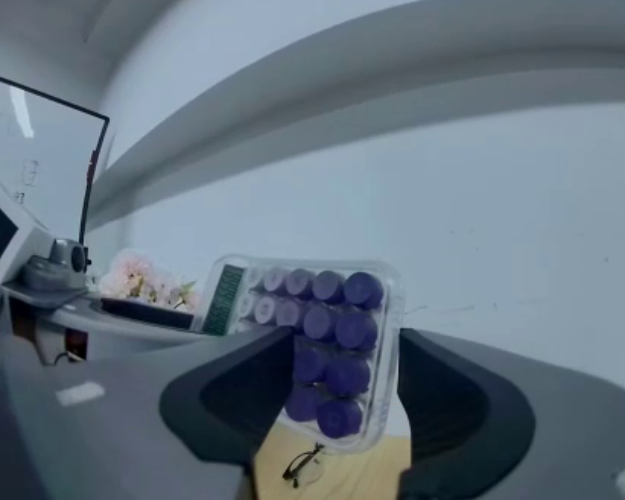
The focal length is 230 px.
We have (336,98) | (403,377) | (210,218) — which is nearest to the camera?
(403,377)

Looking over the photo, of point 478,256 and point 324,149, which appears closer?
point 478,256

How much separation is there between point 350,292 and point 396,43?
0.464 m

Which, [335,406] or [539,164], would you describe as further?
[539,164]

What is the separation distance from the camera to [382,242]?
1.293 ft

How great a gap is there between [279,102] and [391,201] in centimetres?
37.0

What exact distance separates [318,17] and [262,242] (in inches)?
18.89

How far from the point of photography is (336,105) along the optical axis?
0.444 metres

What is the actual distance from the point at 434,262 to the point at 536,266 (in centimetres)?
17.0

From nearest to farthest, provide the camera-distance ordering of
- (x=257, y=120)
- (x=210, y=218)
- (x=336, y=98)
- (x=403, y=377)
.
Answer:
(x=403, y=377), (x=336, y=98), (x=257, y=120), (x=210, y=218)

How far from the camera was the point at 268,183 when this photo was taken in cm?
52.6

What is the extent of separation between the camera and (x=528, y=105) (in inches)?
10.00

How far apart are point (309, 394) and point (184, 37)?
1094mm

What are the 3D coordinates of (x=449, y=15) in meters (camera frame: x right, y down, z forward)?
(0.219, -0.388, 0.221)

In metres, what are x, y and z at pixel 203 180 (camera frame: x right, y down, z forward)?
(-0.336, -0.202, 0.653)

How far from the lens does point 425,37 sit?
277 millimetres

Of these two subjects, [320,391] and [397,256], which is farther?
[397,256]

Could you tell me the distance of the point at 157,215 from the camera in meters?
0.783

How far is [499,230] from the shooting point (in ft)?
0.971

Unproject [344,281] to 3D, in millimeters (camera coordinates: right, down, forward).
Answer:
(15, 15, 107)

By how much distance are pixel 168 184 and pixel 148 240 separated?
9.09 inches

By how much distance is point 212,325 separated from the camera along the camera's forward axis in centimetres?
15.8

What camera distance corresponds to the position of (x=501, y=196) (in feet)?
0.962
